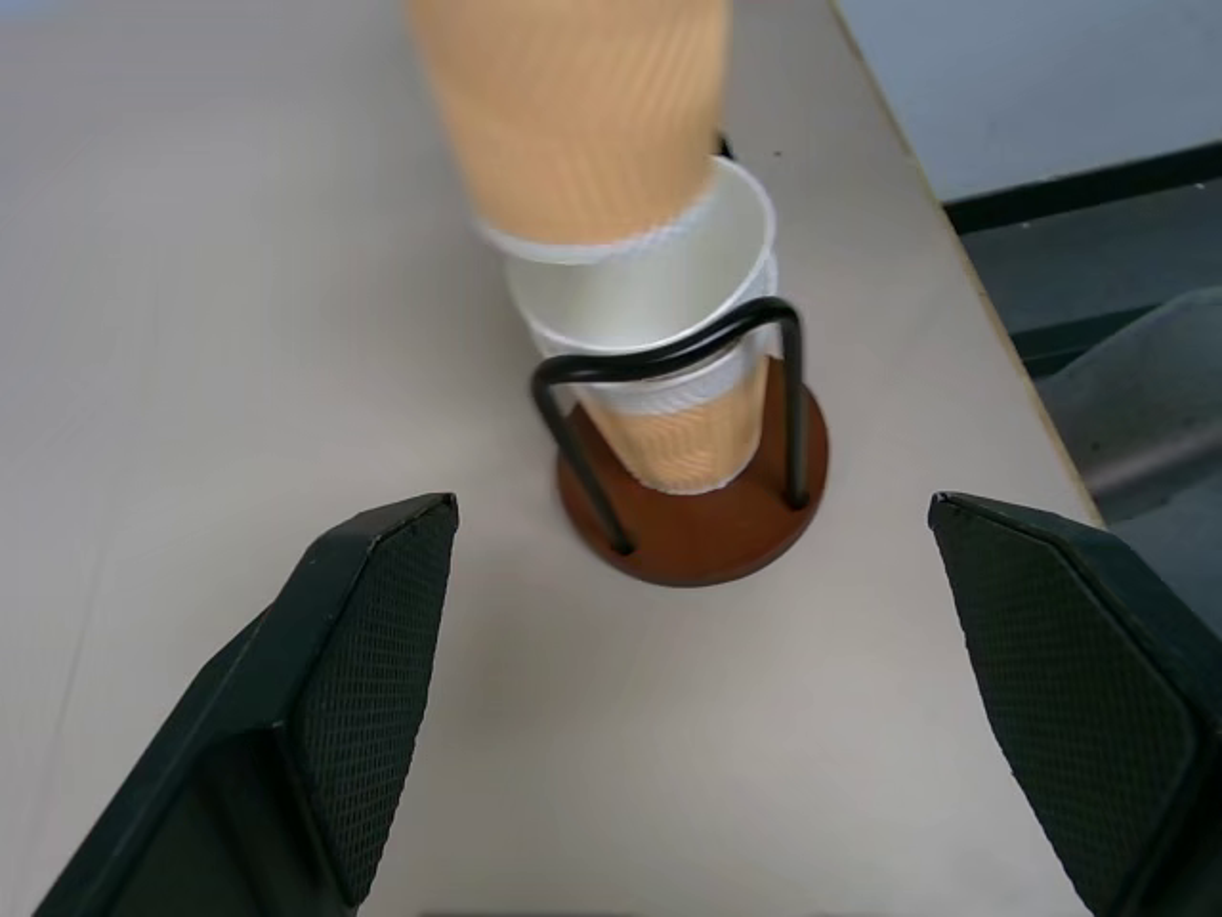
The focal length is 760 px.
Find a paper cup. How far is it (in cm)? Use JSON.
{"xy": [579, 106], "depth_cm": 12.7}
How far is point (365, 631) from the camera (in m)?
0.071
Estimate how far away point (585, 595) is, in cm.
27.0
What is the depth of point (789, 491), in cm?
25.6
